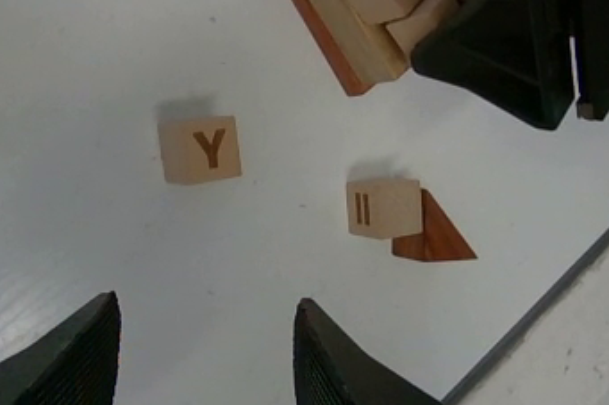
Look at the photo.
Relative to my gripper, is the reddish-brown wedge @ (433,232) on the left or the right?
1) left
2) right
Answer: 2
In the direction the fingers point, how far is the reddish-brown wedge @ (433,232) ahead of the jaws?
1) 0.17 meters
2) 0.37 meters
Answer: 1
